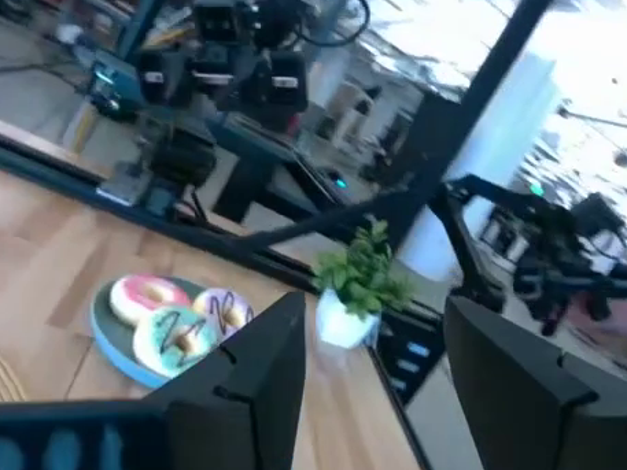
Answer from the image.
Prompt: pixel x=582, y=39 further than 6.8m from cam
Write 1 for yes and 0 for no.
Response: 0

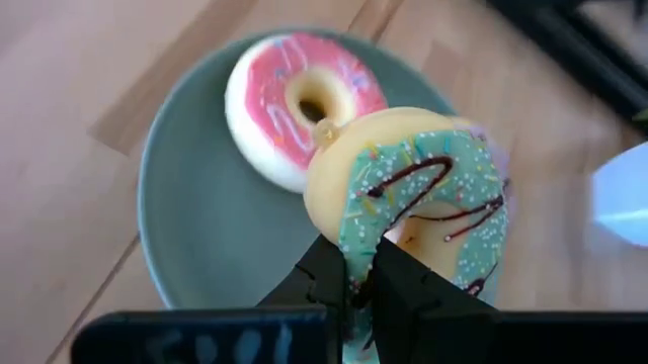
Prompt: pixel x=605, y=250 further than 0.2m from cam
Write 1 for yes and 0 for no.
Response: 1

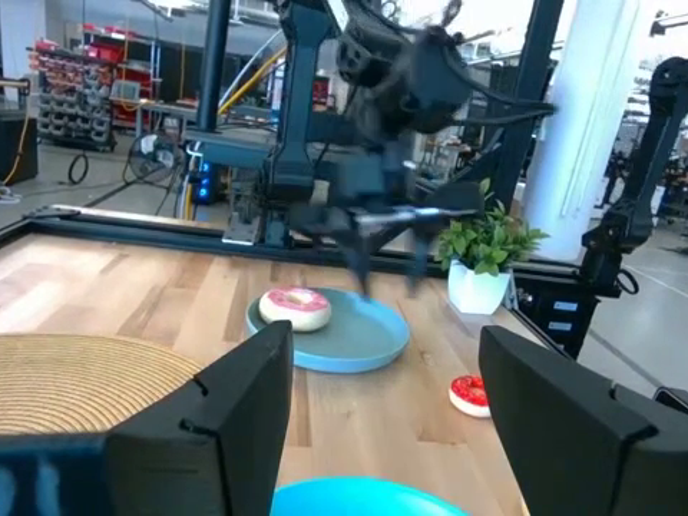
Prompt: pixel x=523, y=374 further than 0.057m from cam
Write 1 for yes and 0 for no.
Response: 1

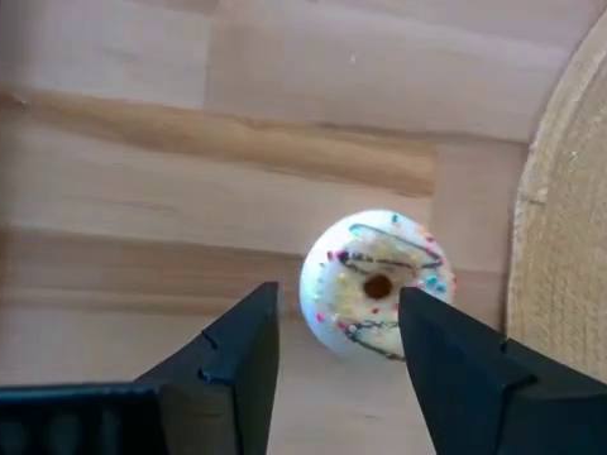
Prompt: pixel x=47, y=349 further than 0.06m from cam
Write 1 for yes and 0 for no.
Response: 1

